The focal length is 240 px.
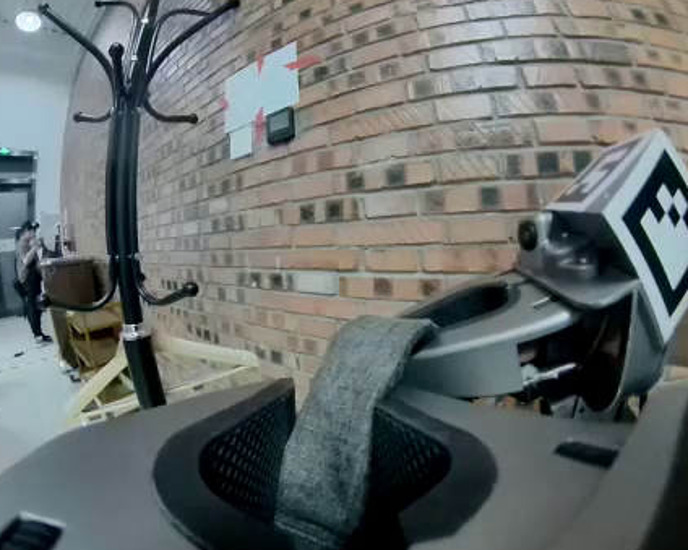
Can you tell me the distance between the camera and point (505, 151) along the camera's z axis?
0.391m

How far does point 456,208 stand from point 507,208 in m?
0.095

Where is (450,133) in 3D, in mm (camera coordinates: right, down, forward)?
(214, -273, 423)

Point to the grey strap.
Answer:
(348,398)

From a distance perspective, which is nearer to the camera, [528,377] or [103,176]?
[528,377]

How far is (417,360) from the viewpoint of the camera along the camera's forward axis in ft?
0.326

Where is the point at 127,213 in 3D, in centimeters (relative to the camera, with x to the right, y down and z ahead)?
(-32.4, -9.1, 27.8)

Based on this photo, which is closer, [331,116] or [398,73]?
[398,73]

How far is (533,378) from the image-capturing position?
87 mm

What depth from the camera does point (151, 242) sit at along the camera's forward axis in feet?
3.122

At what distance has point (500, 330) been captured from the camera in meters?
0.092

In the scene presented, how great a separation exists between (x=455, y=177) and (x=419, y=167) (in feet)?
0.239

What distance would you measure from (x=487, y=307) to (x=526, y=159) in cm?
41.4

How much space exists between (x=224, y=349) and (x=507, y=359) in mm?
518

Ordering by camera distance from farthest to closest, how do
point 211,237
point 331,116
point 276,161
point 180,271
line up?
point 180,271 > point 211,237 > point 276,161 > point 331,116

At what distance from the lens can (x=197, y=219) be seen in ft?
2.535

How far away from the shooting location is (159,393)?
0.328 meters

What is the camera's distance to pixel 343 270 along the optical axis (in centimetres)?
56.8
